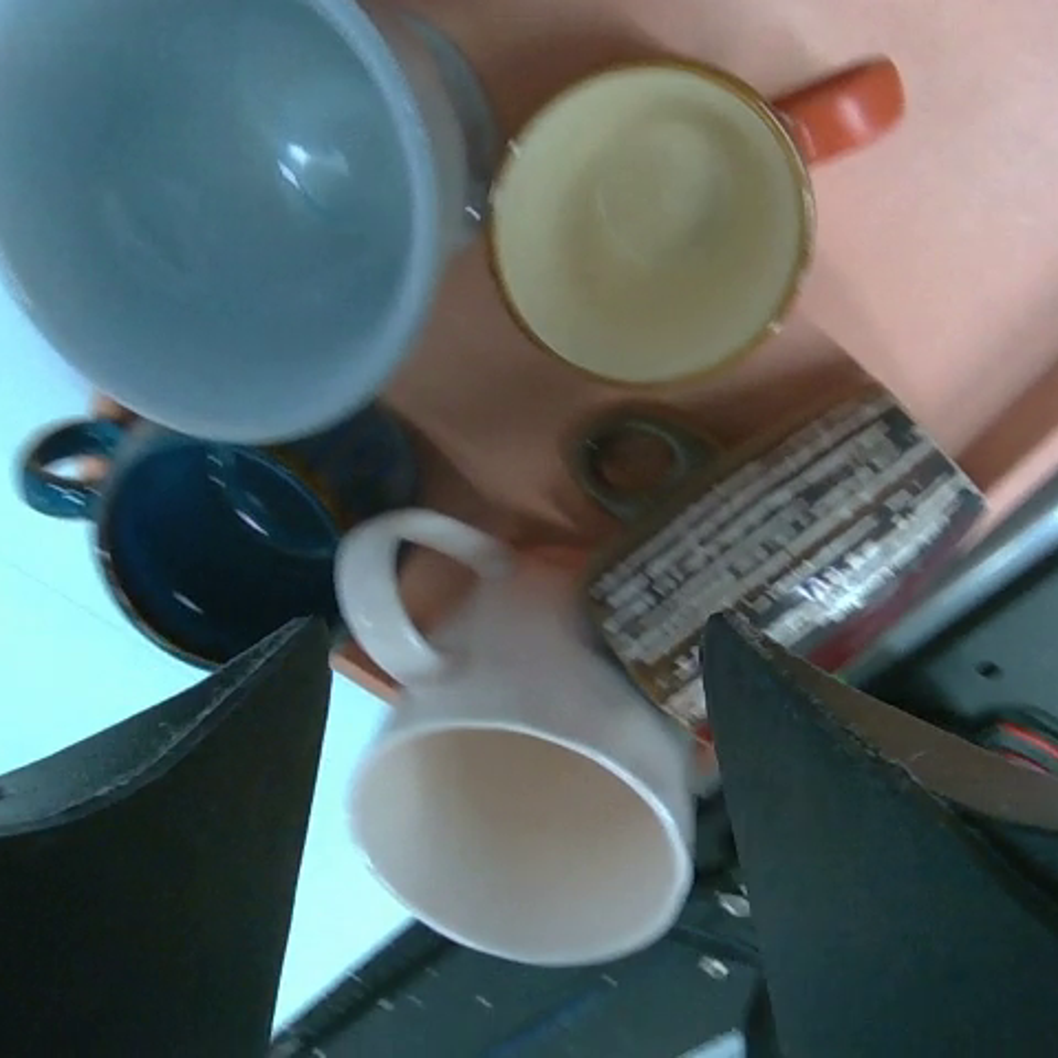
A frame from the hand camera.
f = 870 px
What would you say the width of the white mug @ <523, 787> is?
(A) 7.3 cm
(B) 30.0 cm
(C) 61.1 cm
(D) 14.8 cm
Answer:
(A)
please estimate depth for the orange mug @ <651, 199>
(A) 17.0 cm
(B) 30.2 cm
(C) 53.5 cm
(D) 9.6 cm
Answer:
(A)
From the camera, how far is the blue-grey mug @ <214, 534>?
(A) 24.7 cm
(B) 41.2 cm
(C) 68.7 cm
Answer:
(A)
